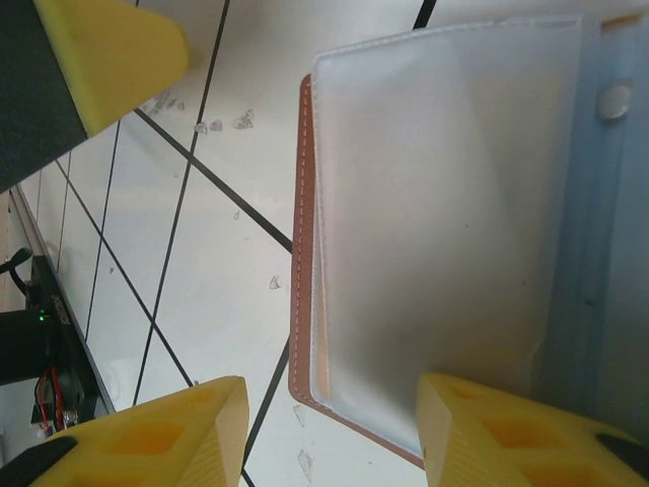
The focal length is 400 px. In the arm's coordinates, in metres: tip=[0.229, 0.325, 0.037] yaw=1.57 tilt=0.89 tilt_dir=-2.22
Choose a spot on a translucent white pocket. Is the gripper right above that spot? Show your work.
Translucent white pocket: pixel (445, 203)
Going straight down, the gripper lands at: (369, 382)
Error right in the image ≈ 0.024 m
Error up in the image ≈ 0.043 m
Image right, in the arm's axes = (cos(yaw), sin(yaw)) = (cos(1.57), sin(1.57)) = (0.001, 1.000)
Image up, in the arm's axes = (-sin(yaw), cos(yaw)) = (-1.000, 0.001)
Move = error right * image right + error up * image up = 0.024 * (0.001, 1.000) + 0.043 * (-1.000, 0.001) = (-0.043, 0.024) m
New position = tip + move = (0.229, 0.325) + (-0.043, 0.024) = (0.186, 0.349) m
Distance to move = sqrt((-0.043)^2 + 0.024^2) = 0.049 m
Lined up (within 0.02 m)? 0.049 >= 0.02, so no
